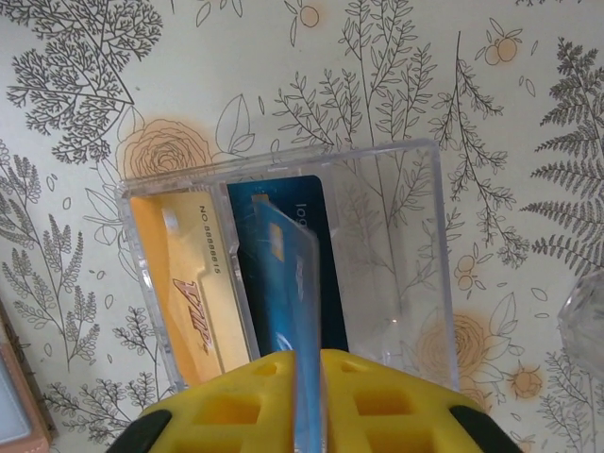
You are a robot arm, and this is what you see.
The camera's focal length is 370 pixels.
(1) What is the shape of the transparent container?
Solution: The transparent container is roughly rectangular.
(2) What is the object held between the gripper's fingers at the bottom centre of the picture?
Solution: It is a blue plastic card.
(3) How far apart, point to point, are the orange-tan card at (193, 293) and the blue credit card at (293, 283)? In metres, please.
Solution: ~0.048 meters
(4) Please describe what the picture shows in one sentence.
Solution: A yellow gripper holds a blue card above a clear plastic container with other cards in it, on a surface decorated with plant drawings.
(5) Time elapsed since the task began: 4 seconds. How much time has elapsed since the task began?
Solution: 4 seconds
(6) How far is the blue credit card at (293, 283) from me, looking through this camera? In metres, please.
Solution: ~0.116 meters
